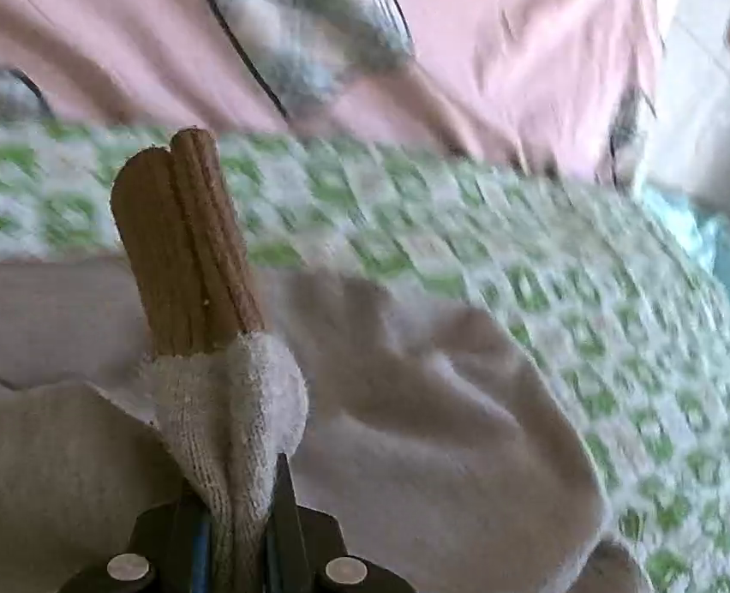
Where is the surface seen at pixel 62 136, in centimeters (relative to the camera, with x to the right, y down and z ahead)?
(-21.6, -12.4, 33.3)

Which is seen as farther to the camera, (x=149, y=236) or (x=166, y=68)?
(x=166, y=68)

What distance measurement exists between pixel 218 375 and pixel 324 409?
0.169 metres

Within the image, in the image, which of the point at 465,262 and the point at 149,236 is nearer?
the point at 149,236

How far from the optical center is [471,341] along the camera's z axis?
13.54 inches

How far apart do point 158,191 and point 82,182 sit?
251 millimetres

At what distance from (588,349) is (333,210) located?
0.242 metres

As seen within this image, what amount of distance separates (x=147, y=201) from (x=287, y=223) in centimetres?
27.0

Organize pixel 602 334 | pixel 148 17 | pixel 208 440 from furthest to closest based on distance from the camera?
pixel 602 334
pixel 148 17
pixel 208 440

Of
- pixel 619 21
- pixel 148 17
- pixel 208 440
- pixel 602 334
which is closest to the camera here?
pixel 208 440

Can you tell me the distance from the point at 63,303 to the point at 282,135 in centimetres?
27.7

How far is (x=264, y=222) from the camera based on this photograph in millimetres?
382

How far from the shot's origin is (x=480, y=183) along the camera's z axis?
0.564m

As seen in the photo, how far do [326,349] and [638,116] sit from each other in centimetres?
69.9

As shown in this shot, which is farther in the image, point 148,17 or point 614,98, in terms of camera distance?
point 614,98

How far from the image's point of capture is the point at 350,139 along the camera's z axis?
1.675ft

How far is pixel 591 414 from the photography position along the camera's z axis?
0.365 meters

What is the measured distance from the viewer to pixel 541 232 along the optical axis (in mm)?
541

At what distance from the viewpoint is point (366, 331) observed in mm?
321

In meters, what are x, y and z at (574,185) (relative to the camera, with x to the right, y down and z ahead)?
(0.303, -0.156, 0.702)

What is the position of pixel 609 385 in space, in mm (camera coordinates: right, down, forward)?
(204, 67, 398)

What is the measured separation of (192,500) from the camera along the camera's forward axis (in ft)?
0.303

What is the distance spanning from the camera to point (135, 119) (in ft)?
1.252
